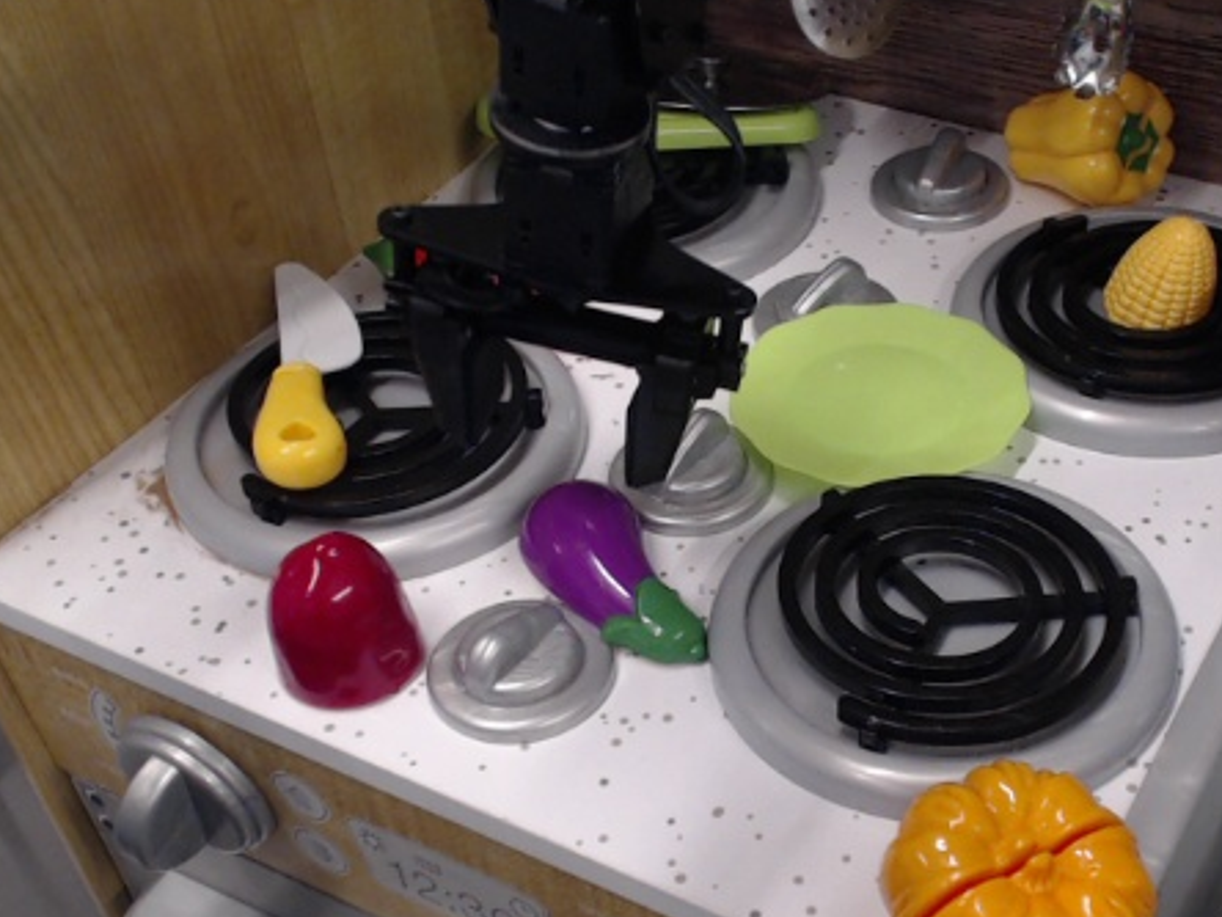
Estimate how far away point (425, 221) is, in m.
0.450
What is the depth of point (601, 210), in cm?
42.1
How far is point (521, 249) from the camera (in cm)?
43.5
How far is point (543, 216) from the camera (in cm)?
42.6
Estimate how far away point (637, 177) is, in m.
0.445
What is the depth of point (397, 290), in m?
0.462
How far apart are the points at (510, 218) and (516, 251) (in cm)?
1.0
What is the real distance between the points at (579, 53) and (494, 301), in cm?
9.0
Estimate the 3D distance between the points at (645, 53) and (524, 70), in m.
0.031
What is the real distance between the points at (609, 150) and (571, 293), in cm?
4.7
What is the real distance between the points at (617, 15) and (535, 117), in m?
0.036
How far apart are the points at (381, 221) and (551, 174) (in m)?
0.059
